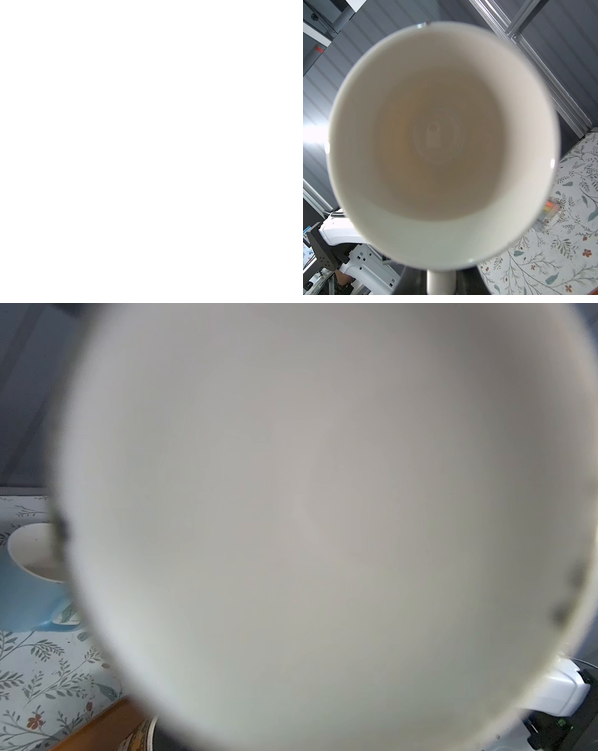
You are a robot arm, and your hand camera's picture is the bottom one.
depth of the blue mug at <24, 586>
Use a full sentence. The estimated depth of the blue mug at <24, 586> from the camera is 31.2 cm.
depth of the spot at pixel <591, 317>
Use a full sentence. The estimated depth of the spot at pixel <591, 317> from the camera is 51.9 cm.
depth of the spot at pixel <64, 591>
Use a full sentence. The estimated depth of the spot at pixel <64, 591> from the camera is 32.8 cm.
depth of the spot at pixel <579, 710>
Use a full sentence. The estimated depth of the spot at pixel <579, 710> from the camera is 28.8 cm.
